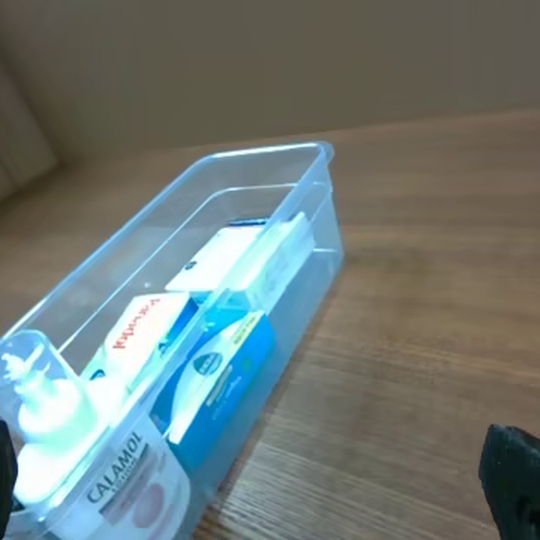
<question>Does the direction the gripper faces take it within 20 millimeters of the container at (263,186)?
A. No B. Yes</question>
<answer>A. No</answer>
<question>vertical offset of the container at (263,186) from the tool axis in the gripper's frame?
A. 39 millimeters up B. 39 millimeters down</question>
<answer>B. 39 millimeters down</answer>
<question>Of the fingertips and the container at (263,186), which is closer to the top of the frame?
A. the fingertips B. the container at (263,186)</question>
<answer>B. the container at (263,186)</answer>
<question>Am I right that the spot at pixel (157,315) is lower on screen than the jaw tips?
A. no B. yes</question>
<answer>A. no</answer>
